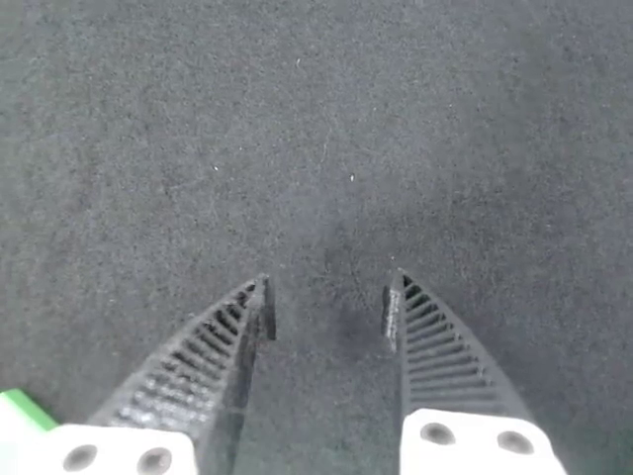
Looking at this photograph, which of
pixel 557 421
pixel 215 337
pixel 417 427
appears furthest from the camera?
pixel 557 421

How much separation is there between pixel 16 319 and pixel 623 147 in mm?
224

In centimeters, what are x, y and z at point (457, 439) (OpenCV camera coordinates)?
(2.4, 3.4, 7.4)

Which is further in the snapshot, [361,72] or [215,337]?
[361,72]

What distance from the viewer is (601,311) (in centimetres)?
15.5

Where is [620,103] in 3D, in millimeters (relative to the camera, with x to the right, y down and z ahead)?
(114, -47, 165)

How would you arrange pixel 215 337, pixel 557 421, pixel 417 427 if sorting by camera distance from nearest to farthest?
pixel 417 427, pixel 215 337, pixel 557 421

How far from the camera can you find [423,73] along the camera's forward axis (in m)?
0.167

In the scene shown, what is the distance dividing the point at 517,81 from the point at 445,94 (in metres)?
0.027

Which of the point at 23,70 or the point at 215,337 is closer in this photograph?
the point at 215,337

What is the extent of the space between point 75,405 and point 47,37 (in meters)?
0.134

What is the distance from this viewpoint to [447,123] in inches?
6.47

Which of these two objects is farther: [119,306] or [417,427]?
[119,306]

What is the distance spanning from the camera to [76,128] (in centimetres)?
16.5

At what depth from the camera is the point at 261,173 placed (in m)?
0.162

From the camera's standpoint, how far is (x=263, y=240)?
158mm

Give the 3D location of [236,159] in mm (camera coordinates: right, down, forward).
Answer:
(-27, -26, 163)

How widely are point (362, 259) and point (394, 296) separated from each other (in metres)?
0.037

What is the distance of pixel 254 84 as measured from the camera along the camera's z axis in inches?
6.57

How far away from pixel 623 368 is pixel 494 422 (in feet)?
0.348

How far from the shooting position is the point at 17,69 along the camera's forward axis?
0.552 ft

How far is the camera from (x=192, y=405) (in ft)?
0.275

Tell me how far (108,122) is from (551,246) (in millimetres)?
165
